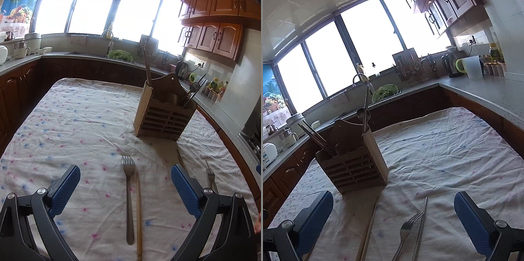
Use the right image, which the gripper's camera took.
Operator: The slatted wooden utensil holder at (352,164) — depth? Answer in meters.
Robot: I'd estimate 0.350 meters.
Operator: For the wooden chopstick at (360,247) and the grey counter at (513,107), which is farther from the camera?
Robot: The grey counter is deeper.
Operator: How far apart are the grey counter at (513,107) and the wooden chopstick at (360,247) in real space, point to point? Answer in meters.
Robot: Estimated: 0.525 meters.
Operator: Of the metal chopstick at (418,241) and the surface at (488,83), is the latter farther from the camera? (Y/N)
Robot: Y
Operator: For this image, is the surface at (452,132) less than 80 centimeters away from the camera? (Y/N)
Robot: Y
